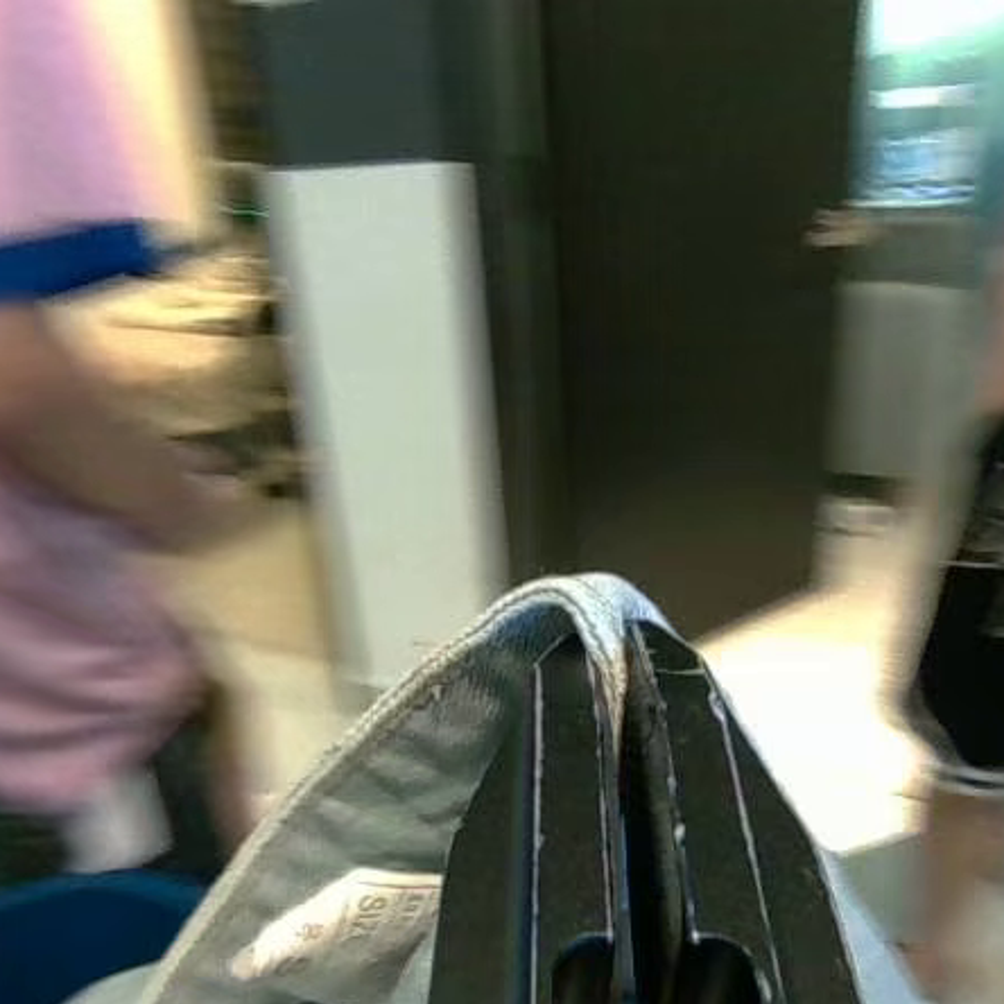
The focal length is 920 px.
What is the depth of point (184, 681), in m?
0.69
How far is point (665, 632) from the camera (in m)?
0.10
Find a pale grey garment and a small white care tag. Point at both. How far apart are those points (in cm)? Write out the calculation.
Pale grey garment: at (387, 801), depth ≈ 10.7 cm
Small white care tag: at (347, 944), depth ≈ 11.1 cm
Gap across the image ≈ 1.9 cm
Depth gap = 11.1 − 10.7 = 0.4 cm
Distance = √(gap across the image² + depth gap²) = √(1.9² + 0.4²) = 1.9 cm
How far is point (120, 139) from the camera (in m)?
0.49
